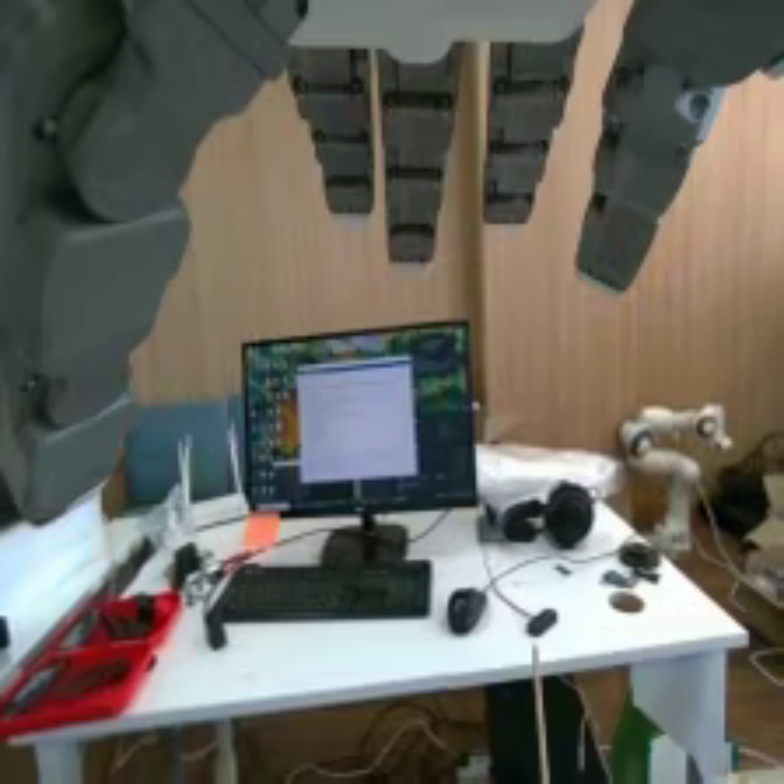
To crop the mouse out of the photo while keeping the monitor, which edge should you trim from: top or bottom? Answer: bottom
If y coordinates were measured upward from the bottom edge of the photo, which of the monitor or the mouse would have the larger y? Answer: the monitor
